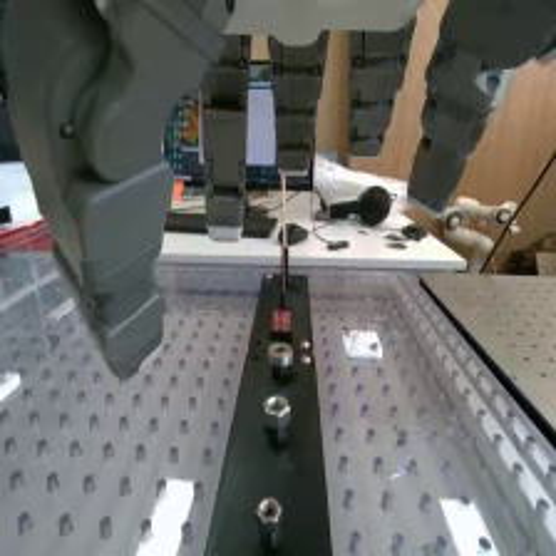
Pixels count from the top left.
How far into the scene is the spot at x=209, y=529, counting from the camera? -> That's 18.5 centimeters.
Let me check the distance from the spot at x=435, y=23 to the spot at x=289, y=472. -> My estimate is 283.4 centimeters.
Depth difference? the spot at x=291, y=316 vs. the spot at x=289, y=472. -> 18.5 centimeters, approximately.
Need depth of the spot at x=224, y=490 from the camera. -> Close to 20.6 centimeters.
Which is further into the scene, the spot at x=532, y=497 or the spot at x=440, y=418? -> It's the spot at x=440, y=418.
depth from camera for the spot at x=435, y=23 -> Looks like 239.5 centimeters.
